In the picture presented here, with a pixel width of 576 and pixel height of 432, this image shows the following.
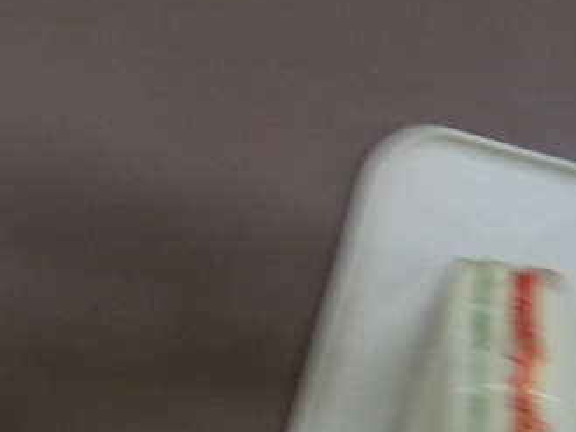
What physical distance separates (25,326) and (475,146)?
0.257 meters

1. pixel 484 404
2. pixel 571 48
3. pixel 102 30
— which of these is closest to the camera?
pixel 484 404

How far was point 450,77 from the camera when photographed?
1.114ft

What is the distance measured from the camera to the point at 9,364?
37.1 cm

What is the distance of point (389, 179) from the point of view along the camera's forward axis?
34.1 cm

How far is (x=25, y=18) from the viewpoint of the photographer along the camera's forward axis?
0.364 metres

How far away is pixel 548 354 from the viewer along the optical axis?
0.336 m

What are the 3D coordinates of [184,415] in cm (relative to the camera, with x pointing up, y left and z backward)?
(-10.8, 5.6, -36.0)

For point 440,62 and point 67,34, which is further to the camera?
point 67,34

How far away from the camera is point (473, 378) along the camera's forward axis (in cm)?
30.6

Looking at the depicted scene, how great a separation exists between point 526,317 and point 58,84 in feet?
0.877

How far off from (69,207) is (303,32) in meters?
0.154

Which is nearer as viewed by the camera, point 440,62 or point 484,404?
point 484,404

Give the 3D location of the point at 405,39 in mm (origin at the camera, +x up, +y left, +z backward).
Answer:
(87, -58, -342)

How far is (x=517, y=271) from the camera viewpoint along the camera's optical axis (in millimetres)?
335

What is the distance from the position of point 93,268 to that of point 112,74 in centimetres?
10.3

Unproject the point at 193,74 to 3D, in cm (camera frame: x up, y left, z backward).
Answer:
(7.3, 4.9, -35.5)

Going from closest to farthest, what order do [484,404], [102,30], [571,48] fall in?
[484,404]
[571,48]
[102,30]

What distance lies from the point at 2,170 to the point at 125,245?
79 millimetres

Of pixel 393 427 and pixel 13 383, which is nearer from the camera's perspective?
pixel 393 427

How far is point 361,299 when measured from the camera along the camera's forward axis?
0.345 m

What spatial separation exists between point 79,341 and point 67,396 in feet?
0.103

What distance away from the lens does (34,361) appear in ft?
1.212
